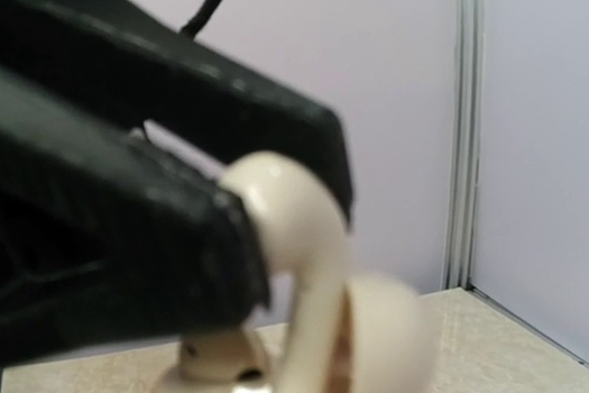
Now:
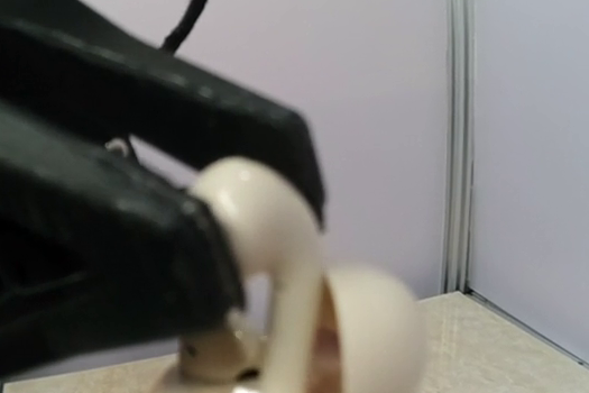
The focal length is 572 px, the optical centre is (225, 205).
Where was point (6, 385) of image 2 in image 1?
[6, 370]
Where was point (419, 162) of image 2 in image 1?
[424, 157]
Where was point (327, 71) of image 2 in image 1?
[334, 63]
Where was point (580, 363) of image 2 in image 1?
[581, 362]
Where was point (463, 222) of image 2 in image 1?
[467, 219]
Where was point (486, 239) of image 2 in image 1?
[489, 237]
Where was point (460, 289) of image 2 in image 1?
[462, 285]
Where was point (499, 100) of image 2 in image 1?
[507, 97]
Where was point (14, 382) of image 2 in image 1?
[14, 367]
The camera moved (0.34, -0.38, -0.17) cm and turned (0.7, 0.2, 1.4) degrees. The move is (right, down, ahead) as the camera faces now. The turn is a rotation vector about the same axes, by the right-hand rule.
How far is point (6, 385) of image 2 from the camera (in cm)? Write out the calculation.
Match in image 1: (6, 370)
Lens distortion: too large to triangulate
Depth ~ 71.1 cm
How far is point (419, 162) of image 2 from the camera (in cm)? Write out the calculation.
Match in image 1: (424, 157)
Lens distortion: too large to triangulate
Depth ~ 87.4 cm
